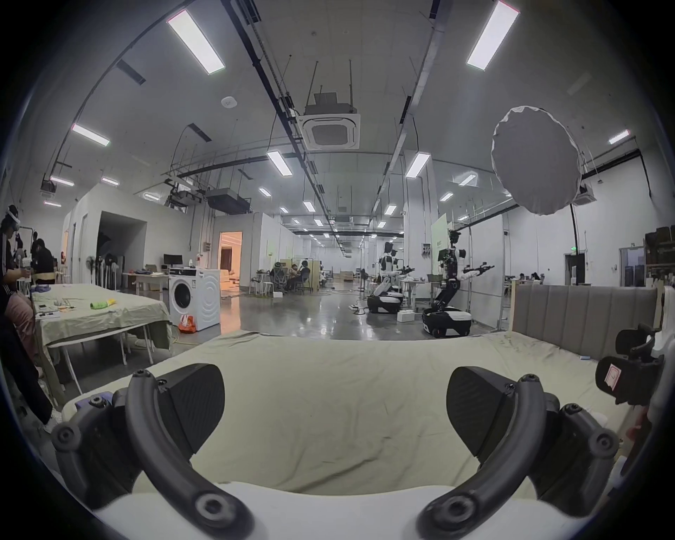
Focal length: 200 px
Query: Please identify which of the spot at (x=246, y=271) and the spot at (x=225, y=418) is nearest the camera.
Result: the spot at (x=225, y=418)
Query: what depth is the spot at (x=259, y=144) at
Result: 5.68 meters
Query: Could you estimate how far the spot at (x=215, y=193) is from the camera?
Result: 5.68 meters
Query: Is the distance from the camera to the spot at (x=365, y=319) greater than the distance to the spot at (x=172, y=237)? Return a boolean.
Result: false
